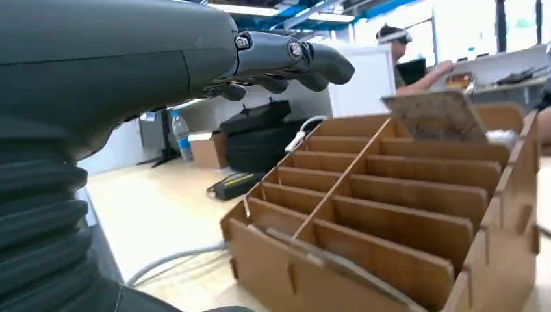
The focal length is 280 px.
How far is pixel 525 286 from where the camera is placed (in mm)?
211

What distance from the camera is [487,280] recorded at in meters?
0.15

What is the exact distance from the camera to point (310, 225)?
21.3cm

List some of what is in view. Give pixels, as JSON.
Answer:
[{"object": "rack", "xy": [390, 220]}, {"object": "card", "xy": [435, 116]}]

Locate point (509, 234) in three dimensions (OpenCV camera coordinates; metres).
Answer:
(0.146, 0.047, 0.173)

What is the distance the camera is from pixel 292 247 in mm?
204

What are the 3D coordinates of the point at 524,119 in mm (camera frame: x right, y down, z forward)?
(180, -28, 201)

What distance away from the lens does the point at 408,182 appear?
0.663ft

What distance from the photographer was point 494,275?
6.23 inches

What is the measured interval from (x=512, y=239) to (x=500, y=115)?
3.68 inches

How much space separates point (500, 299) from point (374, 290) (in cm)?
9.1

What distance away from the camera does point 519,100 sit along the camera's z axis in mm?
1857

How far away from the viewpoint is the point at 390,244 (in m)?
0.17
